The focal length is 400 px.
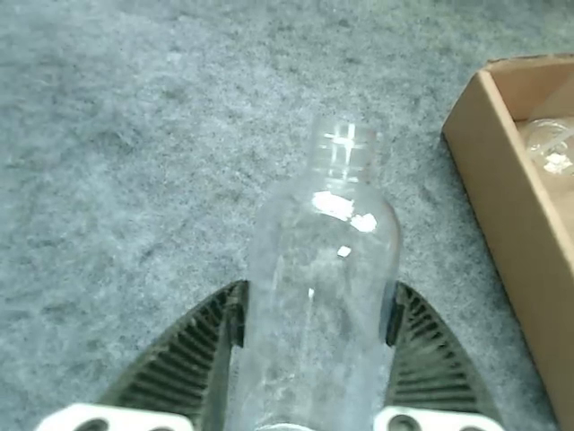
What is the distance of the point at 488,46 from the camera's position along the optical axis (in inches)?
9.17

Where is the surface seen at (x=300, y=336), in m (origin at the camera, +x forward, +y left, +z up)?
(0.133, -0.001, -0.040)

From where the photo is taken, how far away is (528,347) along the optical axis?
166 mm

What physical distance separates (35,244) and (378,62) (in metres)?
0.187

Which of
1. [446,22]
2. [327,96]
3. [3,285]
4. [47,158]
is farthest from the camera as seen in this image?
[446,22]

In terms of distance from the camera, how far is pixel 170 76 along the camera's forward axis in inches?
8.03

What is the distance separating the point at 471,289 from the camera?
174 millimetres

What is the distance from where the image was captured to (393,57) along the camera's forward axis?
22.3 cm

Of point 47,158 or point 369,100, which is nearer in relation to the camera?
point 47,158

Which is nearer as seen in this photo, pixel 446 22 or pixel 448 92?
pixel 448 92

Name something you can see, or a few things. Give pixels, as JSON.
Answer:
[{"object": "clear bottle", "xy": [319, 269]}]

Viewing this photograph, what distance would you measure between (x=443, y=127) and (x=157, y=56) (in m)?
0.149

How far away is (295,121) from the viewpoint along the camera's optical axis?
0.658ft

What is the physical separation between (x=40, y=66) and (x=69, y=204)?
79 mm

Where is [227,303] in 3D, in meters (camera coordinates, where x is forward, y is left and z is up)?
(0.129, 0.022, -0.028)

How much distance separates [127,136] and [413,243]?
0.459 ft

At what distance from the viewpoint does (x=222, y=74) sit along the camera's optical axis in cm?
20.8

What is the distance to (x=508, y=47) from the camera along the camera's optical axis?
0.768 feet
